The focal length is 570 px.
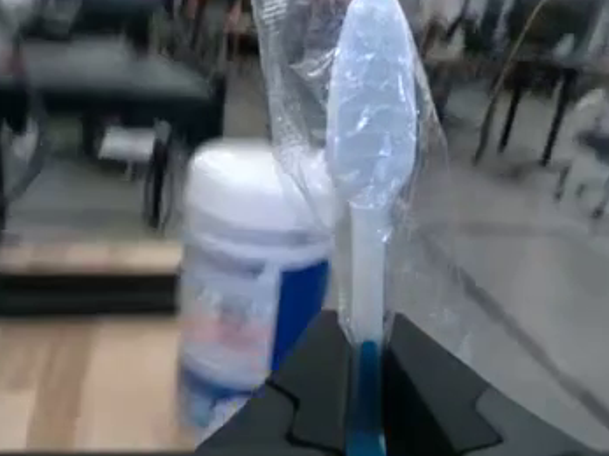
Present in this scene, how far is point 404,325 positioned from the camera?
0.10m

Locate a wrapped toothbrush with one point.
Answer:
[364, 114]

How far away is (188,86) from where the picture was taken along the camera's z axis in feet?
3.31

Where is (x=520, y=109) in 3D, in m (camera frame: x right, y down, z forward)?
(1.993, -1.092, 5.249)

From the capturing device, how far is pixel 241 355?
383 millimetres

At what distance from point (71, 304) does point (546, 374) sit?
202.4cm

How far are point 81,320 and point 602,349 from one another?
2382mm

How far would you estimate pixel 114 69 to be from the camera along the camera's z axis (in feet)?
3.50

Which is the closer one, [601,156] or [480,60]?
[601,156]

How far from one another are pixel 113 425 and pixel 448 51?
201.69 inches

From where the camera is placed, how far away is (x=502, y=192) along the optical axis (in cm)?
439.0

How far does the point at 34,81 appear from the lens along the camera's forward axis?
0.88 meters

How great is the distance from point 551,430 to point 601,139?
4.67 meters

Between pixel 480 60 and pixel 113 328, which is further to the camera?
pixel 480 60

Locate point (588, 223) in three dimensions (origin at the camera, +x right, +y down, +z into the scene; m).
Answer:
(2.002, -0.030, 3.981)

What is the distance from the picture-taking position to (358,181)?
0.09 metres

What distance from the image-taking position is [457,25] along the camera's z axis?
16.286 ft

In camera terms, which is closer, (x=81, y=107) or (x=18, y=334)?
(x=18, y=334)
